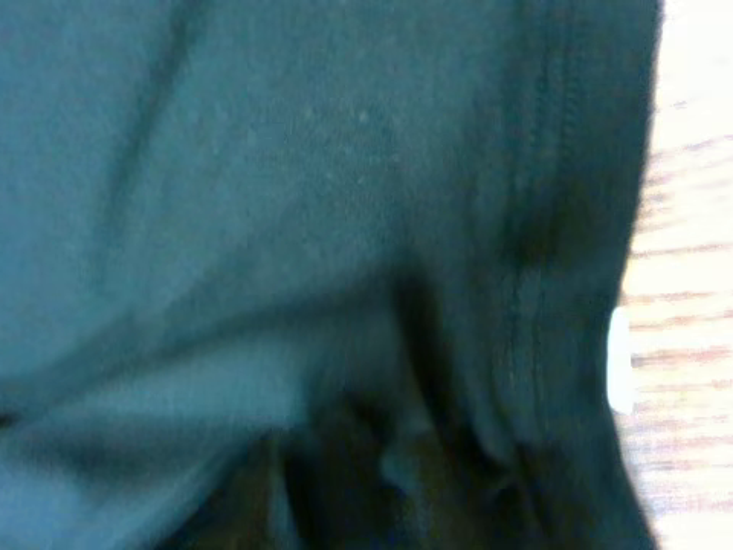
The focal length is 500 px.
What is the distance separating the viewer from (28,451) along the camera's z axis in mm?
179

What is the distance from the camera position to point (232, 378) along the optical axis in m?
0.154

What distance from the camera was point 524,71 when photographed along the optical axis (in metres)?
0.123

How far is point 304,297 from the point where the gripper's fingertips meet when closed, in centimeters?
5.9

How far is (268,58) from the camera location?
0.436 ft

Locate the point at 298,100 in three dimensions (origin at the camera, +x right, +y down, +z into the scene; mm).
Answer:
(-19, -48, 134)

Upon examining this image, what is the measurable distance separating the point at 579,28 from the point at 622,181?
0.125ft

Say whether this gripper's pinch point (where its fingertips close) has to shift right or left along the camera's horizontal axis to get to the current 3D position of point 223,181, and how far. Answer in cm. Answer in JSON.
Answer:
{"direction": "left", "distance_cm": 3.7}

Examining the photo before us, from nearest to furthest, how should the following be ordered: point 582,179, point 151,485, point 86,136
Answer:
point 582,179
point 86,136
point 151,485

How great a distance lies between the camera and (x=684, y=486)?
141mm

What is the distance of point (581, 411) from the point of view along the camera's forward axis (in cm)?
13.7

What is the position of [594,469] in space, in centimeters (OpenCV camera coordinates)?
(6.3, 5.4, 13.9)

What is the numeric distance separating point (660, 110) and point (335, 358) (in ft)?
0.348

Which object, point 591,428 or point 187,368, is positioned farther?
point 187,368

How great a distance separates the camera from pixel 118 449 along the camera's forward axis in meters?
0.171

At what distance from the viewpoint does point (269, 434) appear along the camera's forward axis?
0.156 metres

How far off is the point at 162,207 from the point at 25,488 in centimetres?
12.8

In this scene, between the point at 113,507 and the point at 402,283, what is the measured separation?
138mm

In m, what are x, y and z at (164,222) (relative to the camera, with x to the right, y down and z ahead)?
(-0.062, -0.016, 0.149)

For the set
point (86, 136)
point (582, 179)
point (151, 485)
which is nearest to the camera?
point (582, 179)

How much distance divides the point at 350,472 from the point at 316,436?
15 millimetres

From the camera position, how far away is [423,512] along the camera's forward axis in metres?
0.081

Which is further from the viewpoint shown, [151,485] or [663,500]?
[151,485]

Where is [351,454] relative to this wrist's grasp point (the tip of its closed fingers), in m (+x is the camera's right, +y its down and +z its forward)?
(0.001, 0.020, 0.055)

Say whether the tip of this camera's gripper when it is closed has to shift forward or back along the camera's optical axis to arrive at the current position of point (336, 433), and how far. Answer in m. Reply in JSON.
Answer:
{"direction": "forward", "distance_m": 0.056}

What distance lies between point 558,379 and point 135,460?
0.143m
